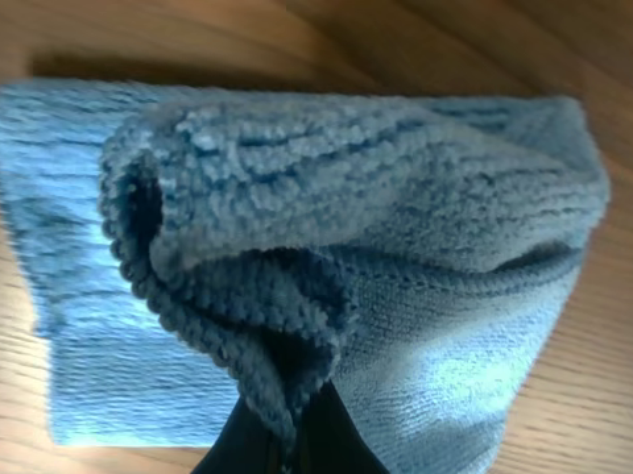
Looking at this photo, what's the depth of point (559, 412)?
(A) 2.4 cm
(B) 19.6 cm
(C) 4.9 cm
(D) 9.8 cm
(B) 19.6 cm

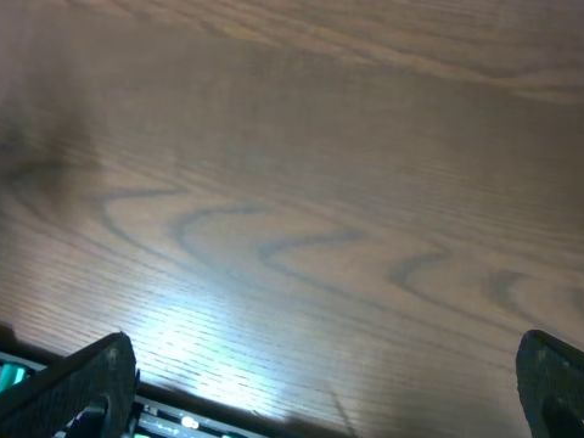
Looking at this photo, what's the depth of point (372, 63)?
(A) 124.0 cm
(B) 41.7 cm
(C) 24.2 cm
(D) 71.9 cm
(B) 41.7 cm

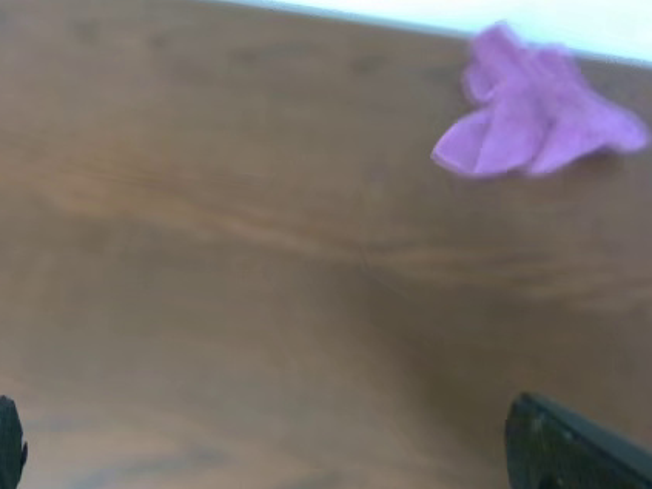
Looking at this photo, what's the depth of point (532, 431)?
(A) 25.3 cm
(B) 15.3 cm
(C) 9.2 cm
(C) 9.2 cm

